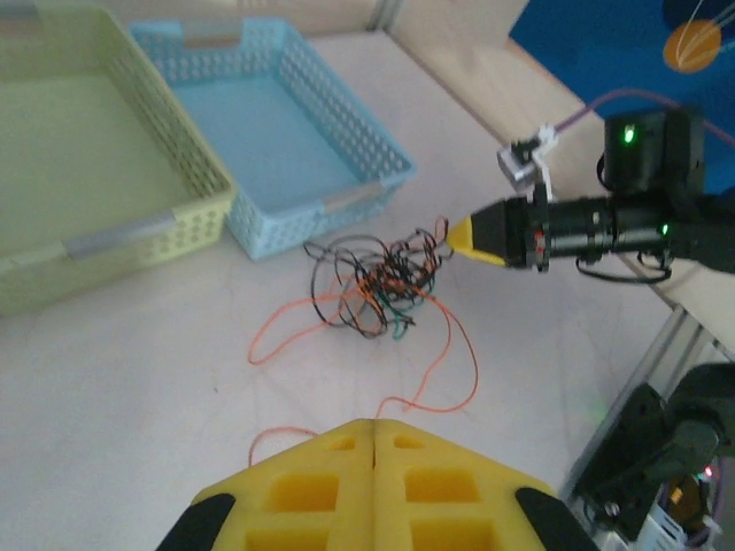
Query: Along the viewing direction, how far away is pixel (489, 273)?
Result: It's 0.584 meters away.
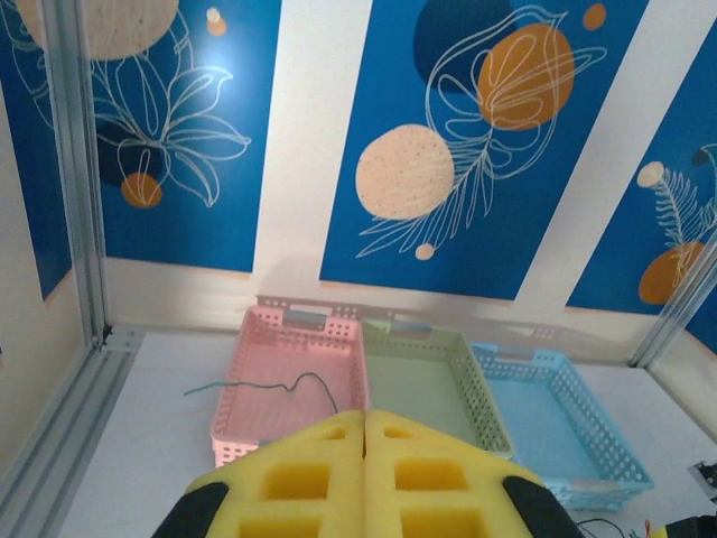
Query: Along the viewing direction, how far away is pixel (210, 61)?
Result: It's 0.625 meters away.
